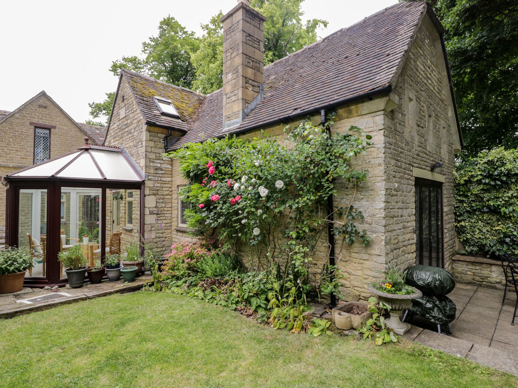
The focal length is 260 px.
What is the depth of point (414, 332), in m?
4.008
